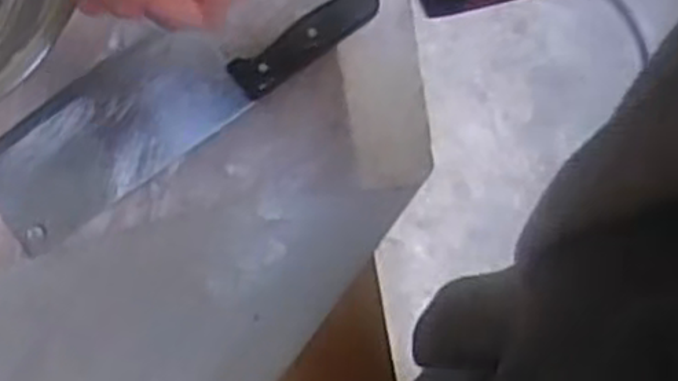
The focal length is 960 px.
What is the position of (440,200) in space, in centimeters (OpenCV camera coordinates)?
(15.6, 1.3, 159.3)

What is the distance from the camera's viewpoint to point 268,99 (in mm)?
633

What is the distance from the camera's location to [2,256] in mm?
584

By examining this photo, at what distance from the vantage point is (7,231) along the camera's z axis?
58.6 centimetres

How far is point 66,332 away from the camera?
50.8 cm

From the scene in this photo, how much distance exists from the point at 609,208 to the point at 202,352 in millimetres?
249

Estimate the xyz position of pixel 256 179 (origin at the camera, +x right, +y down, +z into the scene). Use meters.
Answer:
(-0.054, -0.007, 0.627)

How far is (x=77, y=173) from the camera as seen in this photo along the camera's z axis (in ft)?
1.97

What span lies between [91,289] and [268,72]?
7.75 inches

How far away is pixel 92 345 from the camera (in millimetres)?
501

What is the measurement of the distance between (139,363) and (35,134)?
7.21 inches

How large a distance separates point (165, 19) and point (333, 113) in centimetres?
20.1

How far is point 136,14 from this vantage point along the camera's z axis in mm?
459

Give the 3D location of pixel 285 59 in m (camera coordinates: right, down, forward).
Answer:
(-0.036, -0.086, 0.636)

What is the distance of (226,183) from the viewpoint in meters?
0.62

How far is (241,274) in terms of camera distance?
1.697ft
